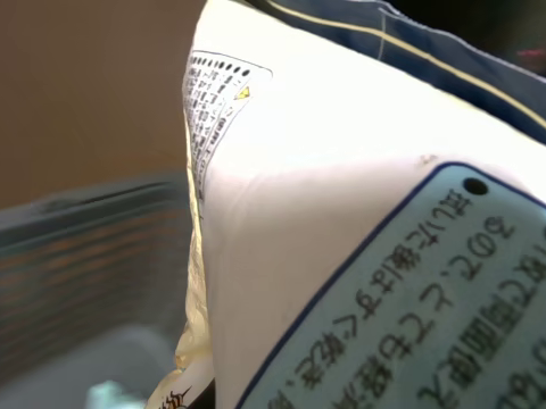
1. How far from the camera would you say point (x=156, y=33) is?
Roughly 461 millimeters.
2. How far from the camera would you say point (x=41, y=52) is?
Roughly 387 millimeters.
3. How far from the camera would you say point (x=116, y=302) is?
Roughly 446 millimeters.
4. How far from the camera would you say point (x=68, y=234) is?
Roughly 314 millimeters.
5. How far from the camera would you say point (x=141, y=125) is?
Roughly 509 millimeters.
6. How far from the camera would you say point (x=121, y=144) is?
Roughly 504 millimeters.
